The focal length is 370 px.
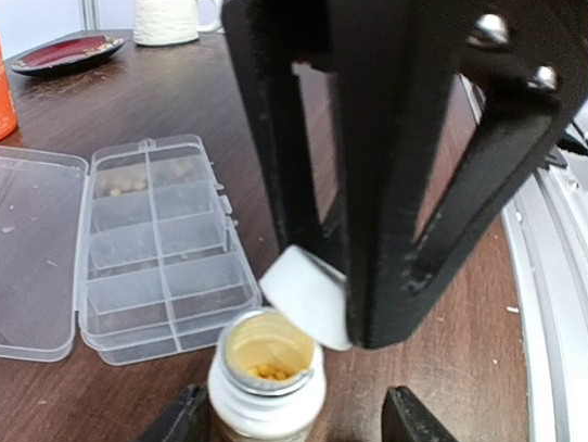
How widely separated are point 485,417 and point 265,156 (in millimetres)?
117

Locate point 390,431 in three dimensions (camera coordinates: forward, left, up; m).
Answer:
(0.081, -0.024, -0.054)

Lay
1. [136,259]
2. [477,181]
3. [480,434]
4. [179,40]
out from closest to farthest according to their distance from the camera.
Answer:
[477,181] → [480,434] → [136,259] → [179,40]

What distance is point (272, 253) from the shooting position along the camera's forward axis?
0.164 meters

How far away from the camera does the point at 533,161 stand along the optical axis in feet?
0.212

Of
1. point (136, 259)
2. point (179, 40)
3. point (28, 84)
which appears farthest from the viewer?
point (179, 40)

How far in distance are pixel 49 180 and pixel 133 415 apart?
6.40 inches

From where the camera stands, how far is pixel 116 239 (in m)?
0.140

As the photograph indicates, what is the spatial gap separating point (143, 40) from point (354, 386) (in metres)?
0.501

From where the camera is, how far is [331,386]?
0.382 feet

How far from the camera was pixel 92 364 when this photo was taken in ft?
0.367

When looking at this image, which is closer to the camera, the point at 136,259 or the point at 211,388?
the point at 211,388

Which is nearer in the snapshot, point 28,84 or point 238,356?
point 238,356

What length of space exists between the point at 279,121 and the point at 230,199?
117 millimetres

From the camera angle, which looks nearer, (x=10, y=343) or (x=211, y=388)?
(x=211, y=388)

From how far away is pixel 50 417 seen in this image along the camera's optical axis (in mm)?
93

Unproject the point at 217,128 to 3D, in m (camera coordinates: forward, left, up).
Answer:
(0.254, 0.055, 0.066)

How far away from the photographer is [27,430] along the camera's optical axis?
87 millimetres

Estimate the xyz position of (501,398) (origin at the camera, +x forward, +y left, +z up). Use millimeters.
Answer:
(112, -79, -67)

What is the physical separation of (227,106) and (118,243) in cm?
17.8

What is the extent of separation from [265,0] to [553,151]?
311mm

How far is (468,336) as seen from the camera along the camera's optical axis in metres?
0.134

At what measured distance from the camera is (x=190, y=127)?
0.834 feet
